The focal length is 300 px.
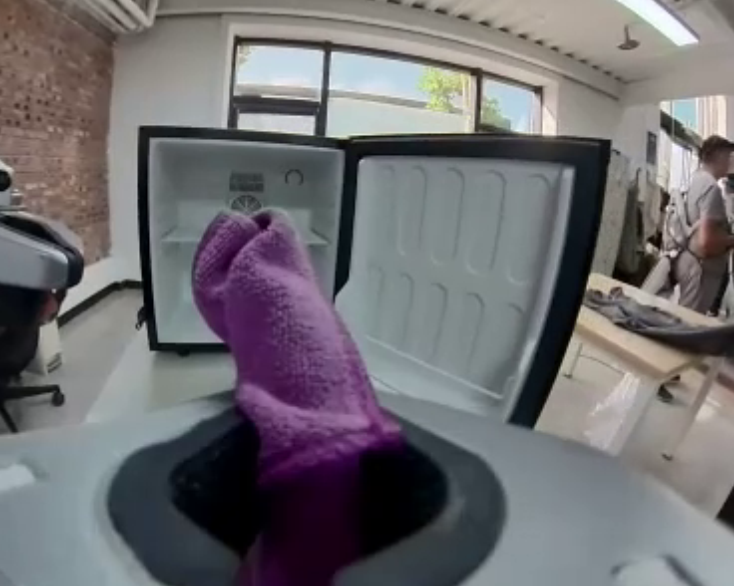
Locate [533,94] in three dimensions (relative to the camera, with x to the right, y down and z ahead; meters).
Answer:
(2.024, -2.173, 2.922)

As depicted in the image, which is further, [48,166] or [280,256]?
[48,166]

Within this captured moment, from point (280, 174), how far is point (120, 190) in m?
2.416

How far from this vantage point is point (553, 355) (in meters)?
0.384

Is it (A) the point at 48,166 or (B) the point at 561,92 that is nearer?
(A) the point at 48,166

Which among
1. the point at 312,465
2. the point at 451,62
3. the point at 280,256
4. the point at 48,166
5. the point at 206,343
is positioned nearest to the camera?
the point at 312,465

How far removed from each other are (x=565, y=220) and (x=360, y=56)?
3.009 meters

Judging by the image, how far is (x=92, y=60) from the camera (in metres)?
1.279

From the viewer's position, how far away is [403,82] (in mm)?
2611

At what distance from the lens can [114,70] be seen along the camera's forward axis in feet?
5.185

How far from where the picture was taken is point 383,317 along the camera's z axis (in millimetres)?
542

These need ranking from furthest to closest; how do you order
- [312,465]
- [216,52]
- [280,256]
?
[216,52] → [280,256] → [312,465]

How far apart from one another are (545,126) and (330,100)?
2.405 m

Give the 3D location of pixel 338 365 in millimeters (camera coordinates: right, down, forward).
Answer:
(-8, 22, 93)

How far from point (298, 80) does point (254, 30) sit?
2.001ft

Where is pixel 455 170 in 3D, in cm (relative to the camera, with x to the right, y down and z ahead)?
(12.9, -16.8, 40.5)

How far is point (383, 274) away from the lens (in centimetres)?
52.0

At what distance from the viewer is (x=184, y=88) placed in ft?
6.128

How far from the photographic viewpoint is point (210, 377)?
0.516 meters

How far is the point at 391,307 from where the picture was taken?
1.728 ft

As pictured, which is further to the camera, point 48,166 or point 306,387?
point 48,166

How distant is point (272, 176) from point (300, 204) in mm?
98

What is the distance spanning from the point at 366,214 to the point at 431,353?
0.834ft
